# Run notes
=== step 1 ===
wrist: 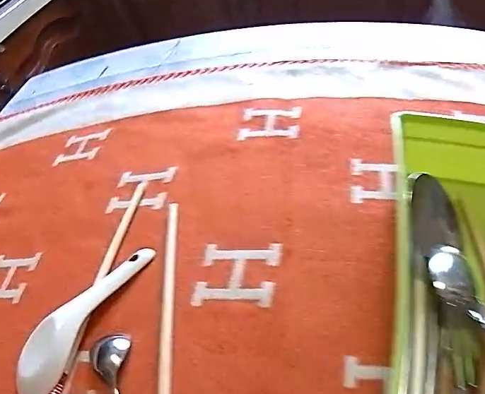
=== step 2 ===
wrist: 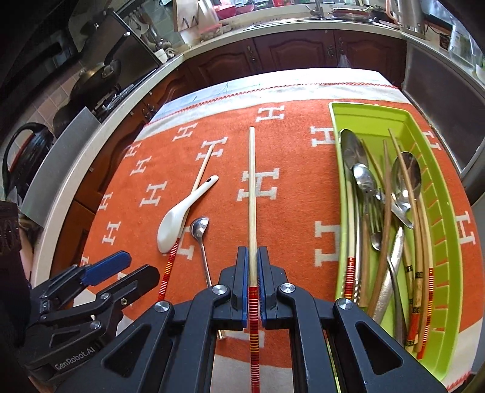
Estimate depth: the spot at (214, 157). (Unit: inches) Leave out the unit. 10.5
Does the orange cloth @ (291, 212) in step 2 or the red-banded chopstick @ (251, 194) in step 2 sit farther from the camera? orange cloth
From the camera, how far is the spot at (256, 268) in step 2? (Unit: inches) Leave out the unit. 4.2
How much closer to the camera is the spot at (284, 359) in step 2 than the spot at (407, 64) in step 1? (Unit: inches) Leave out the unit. 10.9
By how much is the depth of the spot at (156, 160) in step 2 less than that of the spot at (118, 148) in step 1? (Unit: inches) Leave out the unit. 2.0
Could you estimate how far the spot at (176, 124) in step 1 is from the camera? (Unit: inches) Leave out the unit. 14.8
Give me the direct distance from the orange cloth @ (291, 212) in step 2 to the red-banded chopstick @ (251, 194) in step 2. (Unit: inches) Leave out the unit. 2.5
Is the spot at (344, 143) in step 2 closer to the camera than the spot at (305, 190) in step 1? Yes
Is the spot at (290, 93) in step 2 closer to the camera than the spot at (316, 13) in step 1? Yes
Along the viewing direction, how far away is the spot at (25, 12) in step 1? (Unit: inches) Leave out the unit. 26.3
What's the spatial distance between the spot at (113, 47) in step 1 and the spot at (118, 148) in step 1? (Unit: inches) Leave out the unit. 28.9
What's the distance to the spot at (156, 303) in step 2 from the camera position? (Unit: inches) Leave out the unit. 2.5
